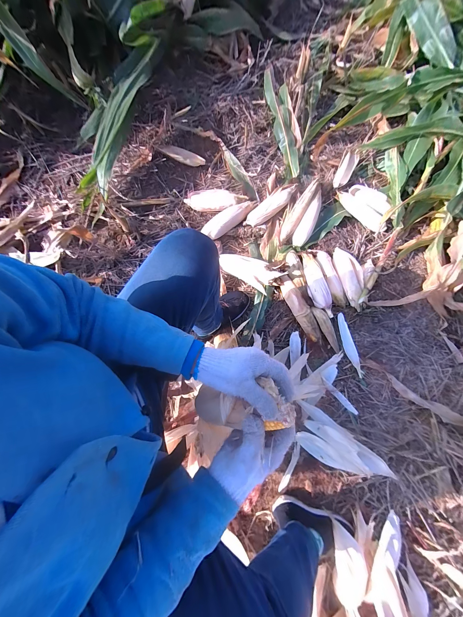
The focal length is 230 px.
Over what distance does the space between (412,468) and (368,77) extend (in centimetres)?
169.8

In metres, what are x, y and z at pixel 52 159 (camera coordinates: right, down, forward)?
(-0.870, -0.727, 1.108)

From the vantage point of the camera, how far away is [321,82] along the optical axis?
1.059 m

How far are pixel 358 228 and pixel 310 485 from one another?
3.143ft

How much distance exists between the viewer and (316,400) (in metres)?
0.740

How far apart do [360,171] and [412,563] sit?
4.676ft

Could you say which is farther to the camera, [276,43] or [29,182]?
[276,43]

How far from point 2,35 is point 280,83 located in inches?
48.22

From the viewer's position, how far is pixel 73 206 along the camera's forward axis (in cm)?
94.6

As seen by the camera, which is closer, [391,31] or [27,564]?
[27,564]

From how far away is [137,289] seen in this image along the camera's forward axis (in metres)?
0.406

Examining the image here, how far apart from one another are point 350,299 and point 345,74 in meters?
1.176

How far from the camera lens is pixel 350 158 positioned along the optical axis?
101.7cm

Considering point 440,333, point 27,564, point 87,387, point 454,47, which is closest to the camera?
point 27,564

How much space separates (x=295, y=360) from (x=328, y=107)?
4.123 ft

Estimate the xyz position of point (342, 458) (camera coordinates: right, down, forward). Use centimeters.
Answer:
(32.7, 44.1, 66.7)

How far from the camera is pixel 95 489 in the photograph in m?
0.204

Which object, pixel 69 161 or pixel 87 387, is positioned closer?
pixel 87 387

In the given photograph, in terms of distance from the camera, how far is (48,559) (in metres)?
0.163

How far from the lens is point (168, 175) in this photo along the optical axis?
3.410ft

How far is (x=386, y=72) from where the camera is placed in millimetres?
1123

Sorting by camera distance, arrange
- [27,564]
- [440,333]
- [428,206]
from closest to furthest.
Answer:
1. [27,564]
2. [440,333]
3. [428,206]

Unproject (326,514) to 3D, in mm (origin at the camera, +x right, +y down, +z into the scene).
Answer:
(273, 593, 654)
